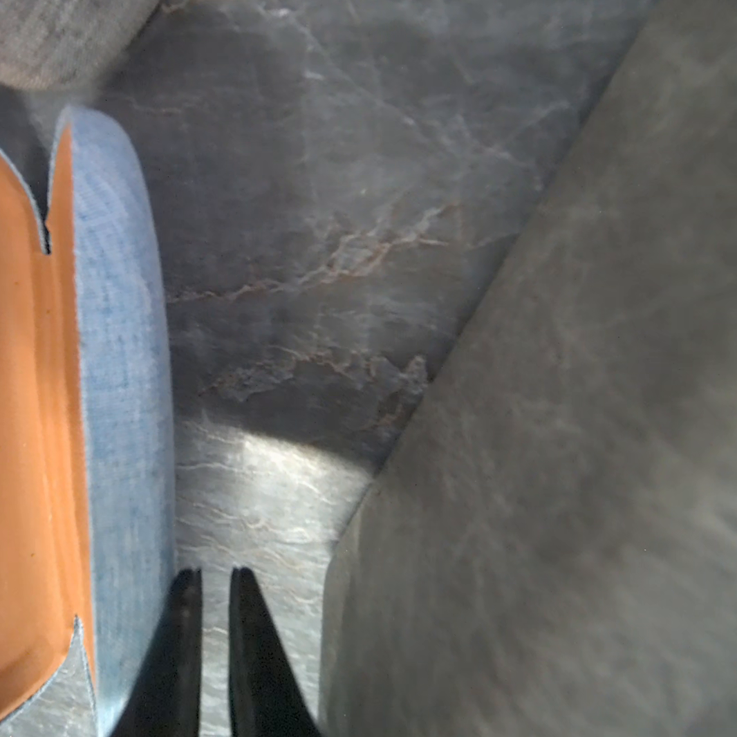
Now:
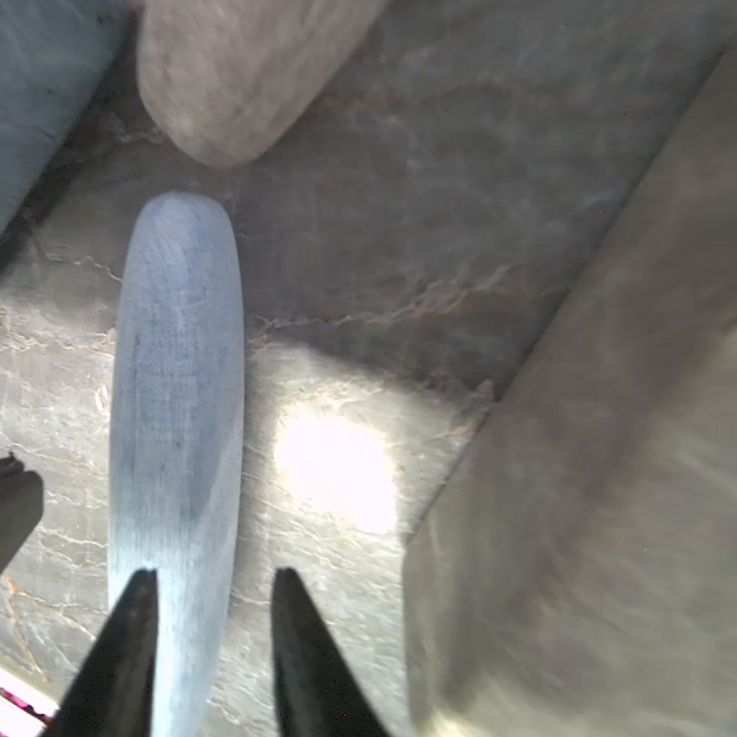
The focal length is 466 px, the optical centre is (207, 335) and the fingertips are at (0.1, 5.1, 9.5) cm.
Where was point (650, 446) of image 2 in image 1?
[648, 497]
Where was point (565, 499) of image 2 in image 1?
[511, 555]
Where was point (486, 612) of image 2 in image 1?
[407, 704]
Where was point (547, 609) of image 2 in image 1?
[484, 726]
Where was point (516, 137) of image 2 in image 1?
[444, 28]
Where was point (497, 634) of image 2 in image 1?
out of view
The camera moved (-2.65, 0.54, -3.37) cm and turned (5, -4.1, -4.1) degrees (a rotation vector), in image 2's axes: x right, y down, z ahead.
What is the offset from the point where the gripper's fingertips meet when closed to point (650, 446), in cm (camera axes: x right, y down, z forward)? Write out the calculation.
In image 1: (648, 497)
Lens distortion: small
With the camera's turn undone = (648, 497) rotated by (-5, 4.1, 4.1) degrees = (720, 595)
Parallax in y = 595 - 446 = 149 px
Pixels from centre = 595 - 335 = 260 px
Depth = (focal length * move down - pixels from centre * move ahead) / parallax = (466 * 0.54 - 260 * (-3.37)) / 149 = (251.64 - (-876.2)) / 149 = 1127.84 / 149 = 7.6 cm
Right of the camera = (x - centre x) * depth / focal length = (650 - 207) * 7.6 / 466 = 7.2 cm
Down from the camera = (y - centre y) * depth / focal length = (446 - 335) * 7.6 / 466 = 1.8 cm
From the fingertips = (right, down, depth) - fingertips = (7.2, 1.8, 7.6) - (0.1, 5.1, 9.5) = (7.1, -3.3, -1.9) cm
Between the fingers? no
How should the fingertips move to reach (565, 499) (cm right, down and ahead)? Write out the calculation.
In image 1: (511, 555)
Lens distortion: small
With the camera's turn undone = (511, 555) rotated by (-5, 4.1, 4.1) degrees = (558, 646)
Parallax in y = 646 - 499 = 147 px
Pixels from centre = 646 - 335 = 311 px
Depth = (focal length * move down - pixels from centre * move ahead) / parallax = (466 * 0.54 - 311 * (-3.37)) / 147 = (251.64 - (-1048.07)) / 147 = 1299.71 / 147 = 8.8 cm
Right of the camera: about 6.8 cm
Down from the camera: about 2.9 cm
From the fingertips = (right, down, depth) - fingertips = (6.8, 2.9, 8.8) - (0.1, 5.1, 9.5) = (6.7, -2.2, -0.7) cm
Between the fingers? no
